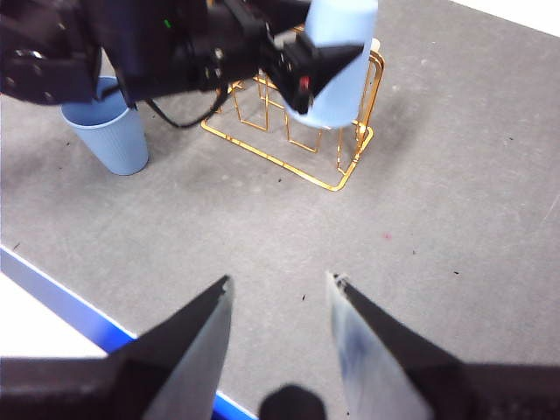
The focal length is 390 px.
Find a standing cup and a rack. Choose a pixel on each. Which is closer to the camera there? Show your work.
Standing cup: pixel (112, 131), depth ~ 44.3 cm
Rack: pixel (338, 186), depth ~ 52.1 cm
Comparison: 44.3 < 52.1
Closer: standing cup
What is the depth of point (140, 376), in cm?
6.2
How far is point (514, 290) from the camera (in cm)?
45.6
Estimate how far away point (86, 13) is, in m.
0.25
